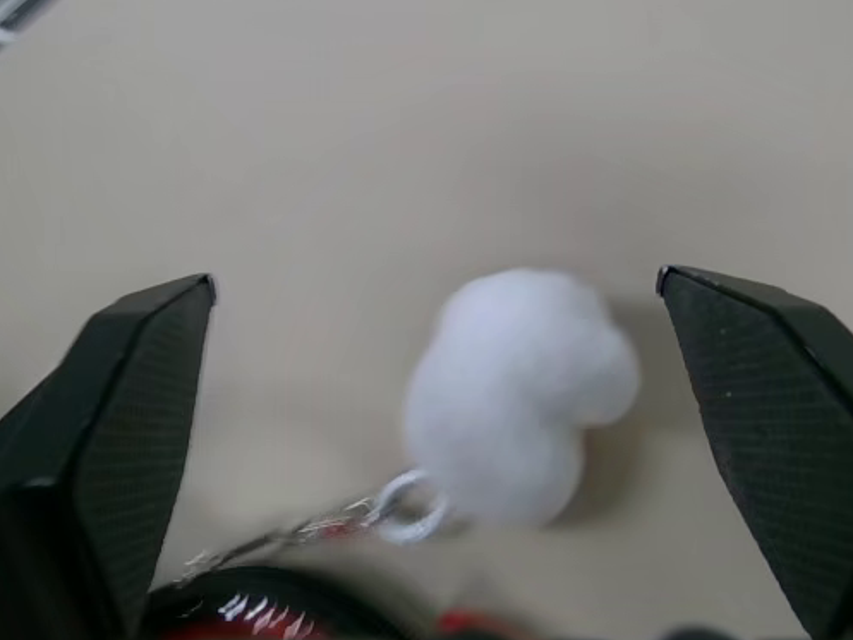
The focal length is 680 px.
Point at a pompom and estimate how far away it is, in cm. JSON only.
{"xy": [519, 392], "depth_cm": 15.7}
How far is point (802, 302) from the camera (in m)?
0.080
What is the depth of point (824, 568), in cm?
6.8
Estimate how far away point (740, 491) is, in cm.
8.3
